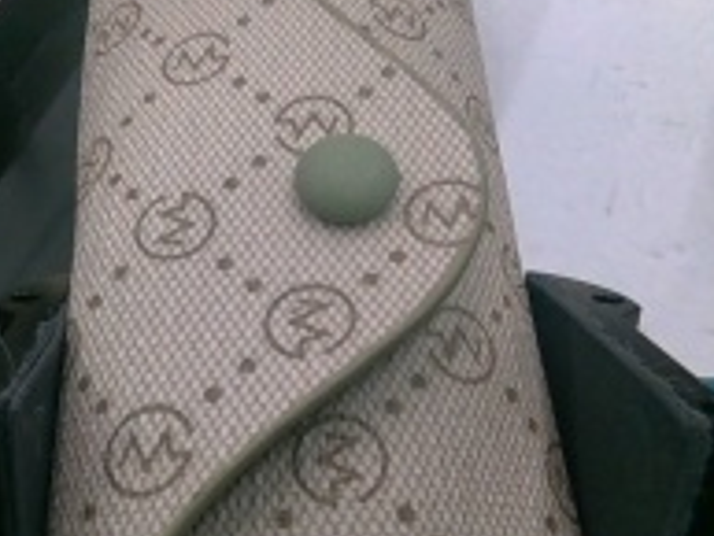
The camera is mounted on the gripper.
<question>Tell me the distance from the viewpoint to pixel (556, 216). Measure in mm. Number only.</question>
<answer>264</answer>
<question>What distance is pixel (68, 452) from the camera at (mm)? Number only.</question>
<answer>77</answer>
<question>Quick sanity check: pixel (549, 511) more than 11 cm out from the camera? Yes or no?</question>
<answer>no</answer>
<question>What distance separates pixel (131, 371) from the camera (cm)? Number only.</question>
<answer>7.9</answer>
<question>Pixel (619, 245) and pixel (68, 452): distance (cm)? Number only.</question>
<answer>21.0</answer>
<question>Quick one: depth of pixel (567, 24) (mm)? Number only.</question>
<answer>318</answer>
